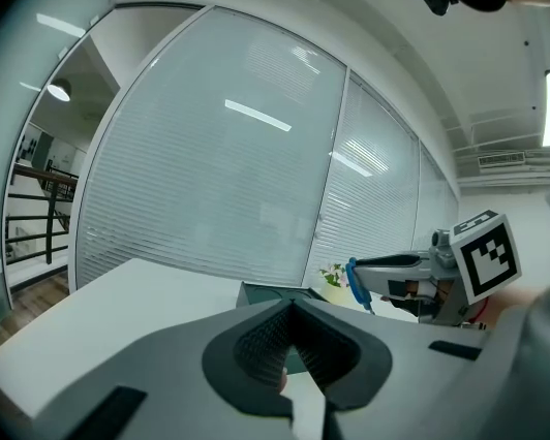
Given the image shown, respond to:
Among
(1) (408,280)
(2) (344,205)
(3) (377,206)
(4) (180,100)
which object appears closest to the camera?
(1) (408,280)

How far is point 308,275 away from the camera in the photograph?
76.9 centimetres

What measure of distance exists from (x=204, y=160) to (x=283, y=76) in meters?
0.67

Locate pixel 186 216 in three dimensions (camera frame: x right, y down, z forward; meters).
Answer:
(-0.371, -0.015, 0.624)

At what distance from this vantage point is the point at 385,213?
98.3 centimetres

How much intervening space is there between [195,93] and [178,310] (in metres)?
0.88

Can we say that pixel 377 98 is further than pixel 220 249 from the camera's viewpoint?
Yes

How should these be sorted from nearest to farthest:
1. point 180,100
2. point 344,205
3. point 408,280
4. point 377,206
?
point 408,280 < point 180,100 < point 344,205 < point 377,206

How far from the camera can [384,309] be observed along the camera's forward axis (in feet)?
1.99

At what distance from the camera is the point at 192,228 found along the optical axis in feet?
2.08

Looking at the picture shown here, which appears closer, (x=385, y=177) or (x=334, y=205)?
(x=334, y=205)

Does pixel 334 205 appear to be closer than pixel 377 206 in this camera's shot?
Yes

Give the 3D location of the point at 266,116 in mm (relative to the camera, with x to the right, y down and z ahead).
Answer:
(-56, -517, 700)

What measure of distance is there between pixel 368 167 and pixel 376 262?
971 millimetres

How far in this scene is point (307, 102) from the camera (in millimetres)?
762

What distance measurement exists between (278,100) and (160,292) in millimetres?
969

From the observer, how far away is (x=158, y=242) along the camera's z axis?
1.943 feet

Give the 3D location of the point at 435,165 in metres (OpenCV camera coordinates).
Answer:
(2.174, -0.776, 1.410)

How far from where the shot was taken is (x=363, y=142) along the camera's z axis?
901 mm

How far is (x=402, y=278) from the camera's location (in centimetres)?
12.8

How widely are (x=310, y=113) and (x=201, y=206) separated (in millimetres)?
756

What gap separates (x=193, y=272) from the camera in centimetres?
63.0

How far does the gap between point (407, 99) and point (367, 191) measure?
5.363 feet
